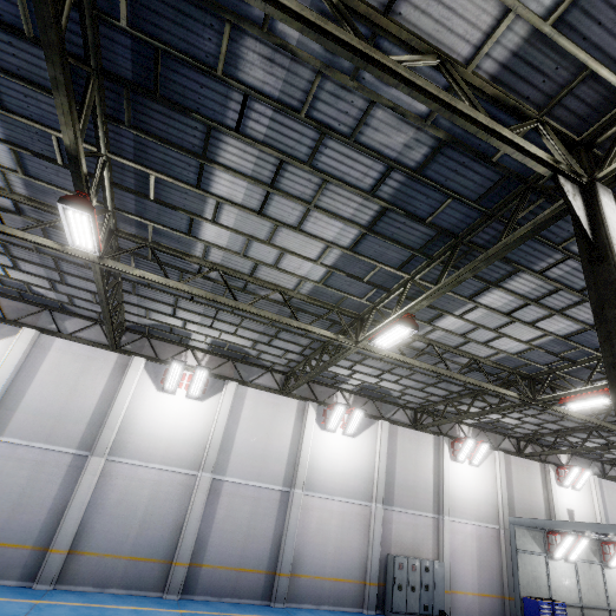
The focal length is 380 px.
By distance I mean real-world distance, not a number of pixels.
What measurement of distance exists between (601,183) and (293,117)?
4.99 metres

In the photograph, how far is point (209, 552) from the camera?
14815 mm

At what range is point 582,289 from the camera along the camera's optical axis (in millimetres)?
9126

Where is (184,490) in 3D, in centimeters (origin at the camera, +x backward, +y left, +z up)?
(-1535, 480, -720)

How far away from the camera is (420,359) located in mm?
14714

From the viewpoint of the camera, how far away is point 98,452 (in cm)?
1470

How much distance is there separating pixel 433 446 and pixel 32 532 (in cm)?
1738

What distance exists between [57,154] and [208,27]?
4.82 metres

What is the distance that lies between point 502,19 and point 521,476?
2378 centimetres

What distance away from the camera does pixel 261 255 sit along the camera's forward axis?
10462 mm

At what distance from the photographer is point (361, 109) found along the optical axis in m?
6.23

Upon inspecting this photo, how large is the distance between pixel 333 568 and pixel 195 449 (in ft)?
25.5

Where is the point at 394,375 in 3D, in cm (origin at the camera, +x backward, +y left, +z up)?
(-1679, -397, -306)

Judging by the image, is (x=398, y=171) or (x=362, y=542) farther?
(x=362, y=542)

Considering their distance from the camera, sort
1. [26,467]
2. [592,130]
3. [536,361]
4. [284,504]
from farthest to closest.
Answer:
[284,504] → [26,467] → [536,361] → [592,130]

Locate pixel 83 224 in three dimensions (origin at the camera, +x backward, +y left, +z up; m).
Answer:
(-8.06, 4.54, 1.70)

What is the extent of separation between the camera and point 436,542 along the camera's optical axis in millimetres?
18048

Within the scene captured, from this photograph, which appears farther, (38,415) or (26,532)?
(38,415)

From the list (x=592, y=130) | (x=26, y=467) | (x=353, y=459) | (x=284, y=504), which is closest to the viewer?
(x=592, y=130)

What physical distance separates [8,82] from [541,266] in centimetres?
1148

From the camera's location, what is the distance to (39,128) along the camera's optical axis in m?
7.90

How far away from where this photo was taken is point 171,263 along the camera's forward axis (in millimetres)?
11687

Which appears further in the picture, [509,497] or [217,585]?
[509,497]
